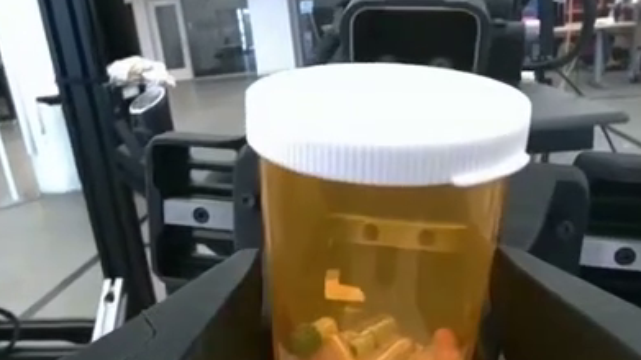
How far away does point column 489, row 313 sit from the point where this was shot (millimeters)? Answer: around 102 mm
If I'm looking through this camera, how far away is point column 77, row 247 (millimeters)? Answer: around 2989 mm
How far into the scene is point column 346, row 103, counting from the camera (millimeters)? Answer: around 86 mm
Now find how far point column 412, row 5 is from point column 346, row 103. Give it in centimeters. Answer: around 10.4 cm
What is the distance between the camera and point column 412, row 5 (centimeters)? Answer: around 17.6 cm
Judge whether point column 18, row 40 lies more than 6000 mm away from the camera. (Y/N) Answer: N
